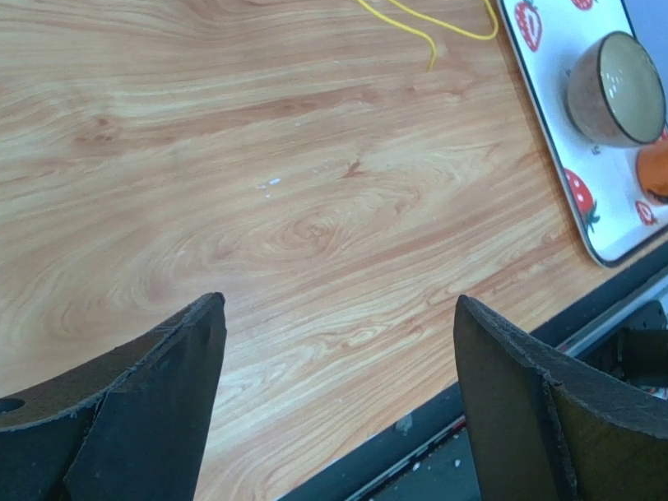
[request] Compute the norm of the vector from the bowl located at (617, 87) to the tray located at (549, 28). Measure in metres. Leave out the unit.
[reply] 0.120
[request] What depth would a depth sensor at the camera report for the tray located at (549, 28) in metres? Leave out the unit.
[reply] 0.626
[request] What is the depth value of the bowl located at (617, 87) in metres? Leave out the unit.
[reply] 0.562
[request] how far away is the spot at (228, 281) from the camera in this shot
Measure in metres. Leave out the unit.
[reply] 0.377
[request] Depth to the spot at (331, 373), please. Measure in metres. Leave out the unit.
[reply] 0.406
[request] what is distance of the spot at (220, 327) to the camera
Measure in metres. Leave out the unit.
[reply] 0.142
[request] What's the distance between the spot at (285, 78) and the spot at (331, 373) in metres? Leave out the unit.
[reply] 0.235
